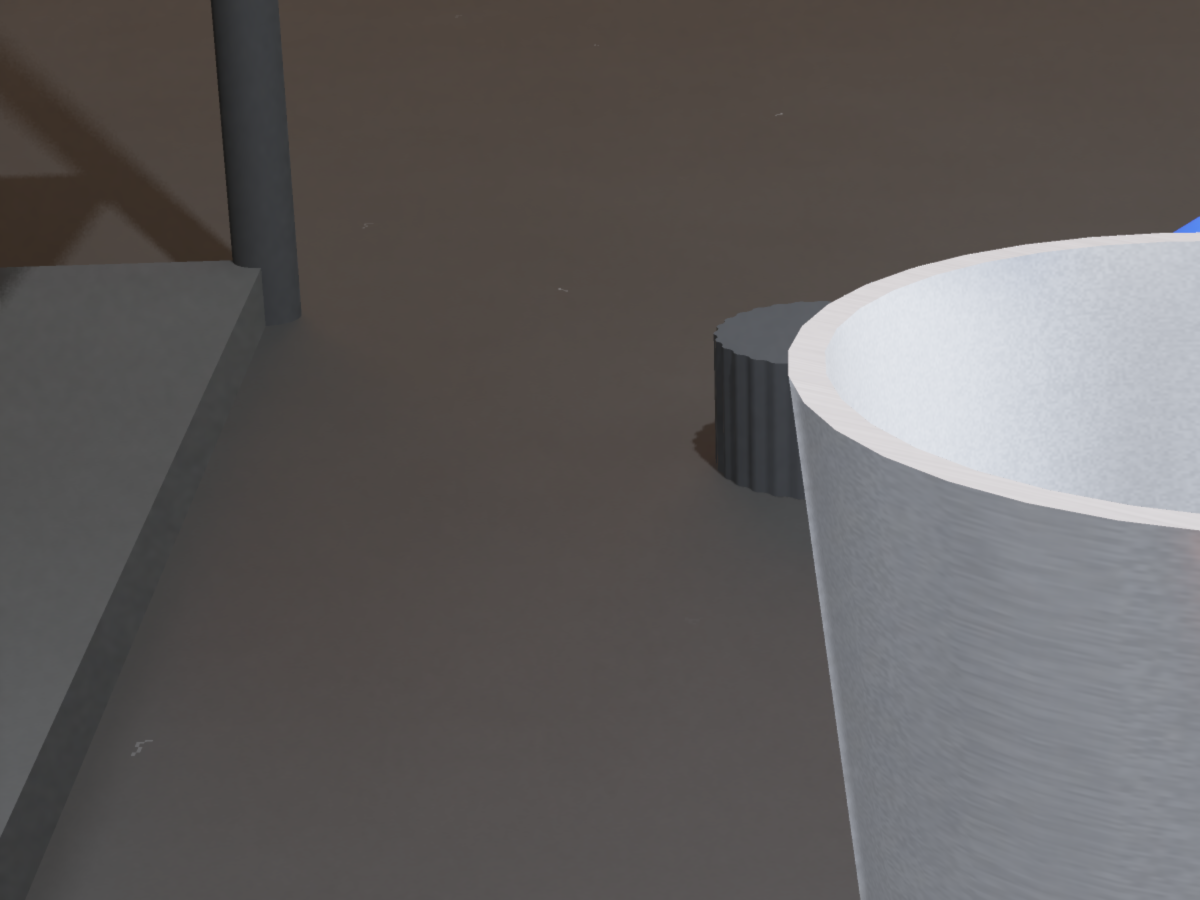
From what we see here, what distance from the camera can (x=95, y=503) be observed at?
16.02 inches

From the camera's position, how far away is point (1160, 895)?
0.18 meters

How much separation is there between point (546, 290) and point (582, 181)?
9.9 cm

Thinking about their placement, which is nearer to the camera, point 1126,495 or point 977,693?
point 977,693

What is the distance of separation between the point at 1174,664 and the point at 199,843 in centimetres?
18.1

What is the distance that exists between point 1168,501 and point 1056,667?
6.7 centimetres

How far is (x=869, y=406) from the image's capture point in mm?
221

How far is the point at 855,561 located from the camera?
0.19 metres

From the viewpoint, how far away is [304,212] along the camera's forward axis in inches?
24.82

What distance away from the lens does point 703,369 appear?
50.3 cm

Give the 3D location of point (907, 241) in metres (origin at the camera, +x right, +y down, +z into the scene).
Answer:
(0.071, -0.048, 0.587)

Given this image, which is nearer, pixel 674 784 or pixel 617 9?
pixel 674 784

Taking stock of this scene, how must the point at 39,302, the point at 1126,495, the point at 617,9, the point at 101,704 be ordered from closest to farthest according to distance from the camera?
the point at 1126,495 → the point at 101,704 → the point at 39,302 → the point at 617,9

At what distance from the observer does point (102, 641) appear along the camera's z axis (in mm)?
364

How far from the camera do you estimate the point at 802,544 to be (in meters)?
0.41

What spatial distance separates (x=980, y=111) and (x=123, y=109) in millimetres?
252

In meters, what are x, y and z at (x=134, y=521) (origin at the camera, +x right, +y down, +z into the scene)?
(-0.073, 0.011, 0.399)

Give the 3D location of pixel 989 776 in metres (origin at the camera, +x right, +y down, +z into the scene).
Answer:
(0.029, 0.024, 0.187)

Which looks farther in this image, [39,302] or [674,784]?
[39,302]

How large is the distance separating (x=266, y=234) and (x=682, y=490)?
0.14 metres

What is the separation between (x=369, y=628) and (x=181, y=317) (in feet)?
0.45

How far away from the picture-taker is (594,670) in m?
0.37

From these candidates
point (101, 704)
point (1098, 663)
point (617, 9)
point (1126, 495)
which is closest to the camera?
point (1098, 663)
